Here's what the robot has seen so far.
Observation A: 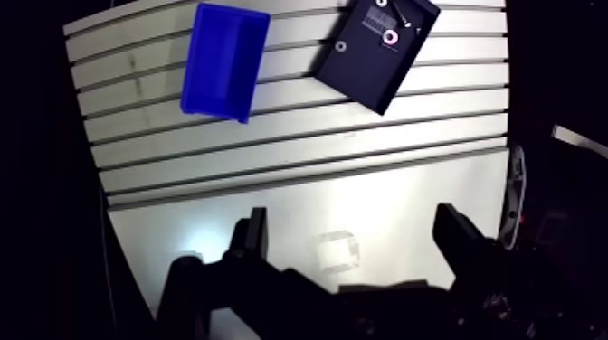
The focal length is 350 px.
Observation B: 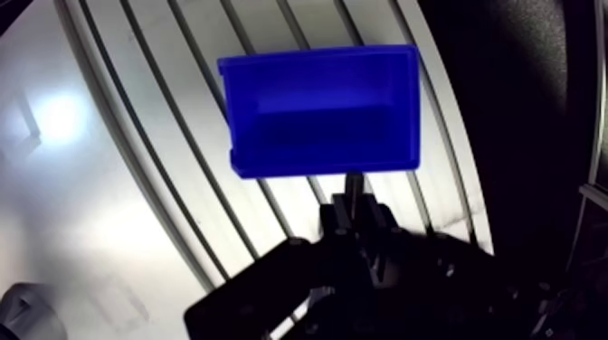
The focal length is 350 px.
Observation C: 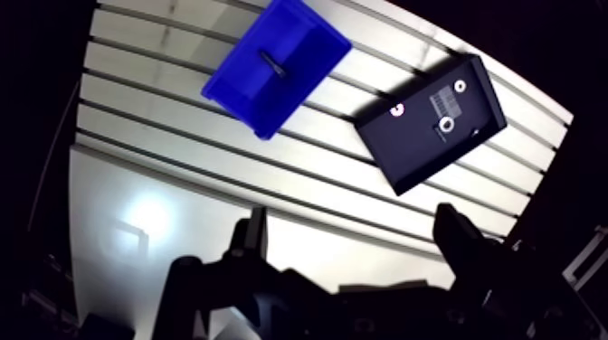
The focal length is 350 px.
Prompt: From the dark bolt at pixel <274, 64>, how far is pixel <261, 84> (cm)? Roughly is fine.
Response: 4 cm

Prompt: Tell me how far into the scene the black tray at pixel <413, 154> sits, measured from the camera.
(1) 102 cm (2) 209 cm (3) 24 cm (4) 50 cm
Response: 4

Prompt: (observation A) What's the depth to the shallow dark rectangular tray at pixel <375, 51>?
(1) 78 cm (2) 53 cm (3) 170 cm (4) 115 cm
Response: 2

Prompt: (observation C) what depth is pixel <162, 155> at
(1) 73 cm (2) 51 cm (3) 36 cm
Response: 2

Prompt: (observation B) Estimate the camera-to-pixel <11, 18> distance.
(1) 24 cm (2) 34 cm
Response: 2

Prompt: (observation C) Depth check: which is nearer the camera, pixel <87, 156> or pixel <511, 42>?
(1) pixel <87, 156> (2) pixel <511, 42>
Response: 1

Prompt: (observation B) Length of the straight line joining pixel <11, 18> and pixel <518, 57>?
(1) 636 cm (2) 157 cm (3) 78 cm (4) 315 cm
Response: 2

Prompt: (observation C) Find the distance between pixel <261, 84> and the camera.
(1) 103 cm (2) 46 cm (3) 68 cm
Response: 2

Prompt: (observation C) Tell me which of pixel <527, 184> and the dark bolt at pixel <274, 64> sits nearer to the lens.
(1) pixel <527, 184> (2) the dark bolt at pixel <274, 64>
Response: 2

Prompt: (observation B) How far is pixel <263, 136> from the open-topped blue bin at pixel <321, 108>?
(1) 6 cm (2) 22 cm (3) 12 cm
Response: 1

